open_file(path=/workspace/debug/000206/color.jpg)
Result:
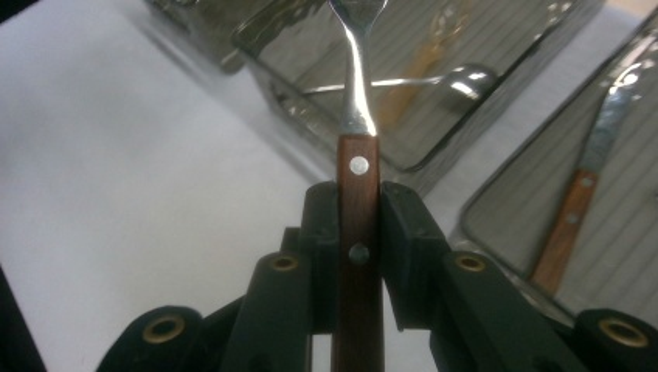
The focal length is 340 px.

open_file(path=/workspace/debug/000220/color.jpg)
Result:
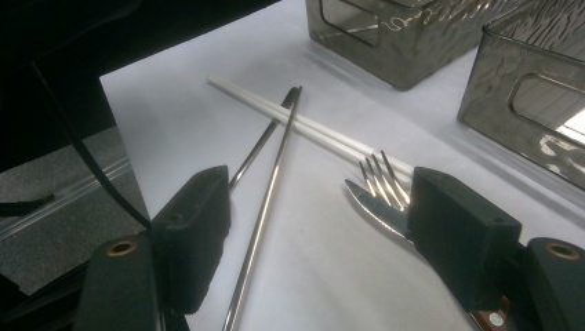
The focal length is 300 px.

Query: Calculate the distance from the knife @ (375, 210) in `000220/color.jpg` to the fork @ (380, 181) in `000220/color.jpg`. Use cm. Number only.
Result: 2.9
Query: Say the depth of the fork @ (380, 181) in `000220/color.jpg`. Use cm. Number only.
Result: 21.7
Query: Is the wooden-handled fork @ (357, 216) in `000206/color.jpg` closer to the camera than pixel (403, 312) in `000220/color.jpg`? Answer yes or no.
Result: Yes.
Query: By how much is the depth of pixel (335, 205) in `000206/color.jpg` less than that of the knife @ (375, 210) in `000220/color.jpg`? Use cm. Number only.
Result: 11.2
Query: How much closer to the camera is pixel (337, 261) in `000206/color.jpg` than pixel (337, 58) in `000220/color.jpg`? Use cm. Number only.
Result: 25.6
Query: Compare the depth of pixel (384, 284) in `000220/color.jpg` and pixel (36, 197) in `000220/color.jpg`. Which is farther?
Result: pixel (36, 197) in `000220/color.jpg`
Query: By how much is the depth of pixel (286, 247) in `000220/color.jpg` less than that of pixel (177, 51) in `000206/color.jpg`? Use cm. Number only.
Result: 13.3
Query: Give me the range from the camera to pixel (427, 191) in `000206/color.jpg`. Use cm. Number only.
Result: 23.2
